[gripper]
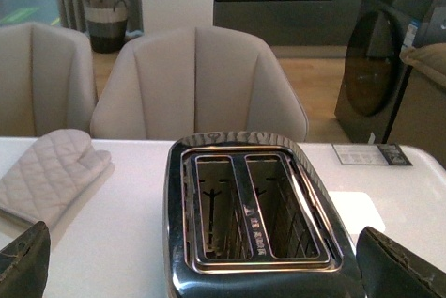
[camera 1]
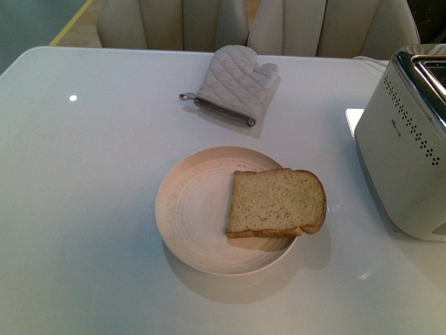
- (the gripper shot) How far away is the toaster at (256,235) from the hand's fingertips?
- 8.9 inches
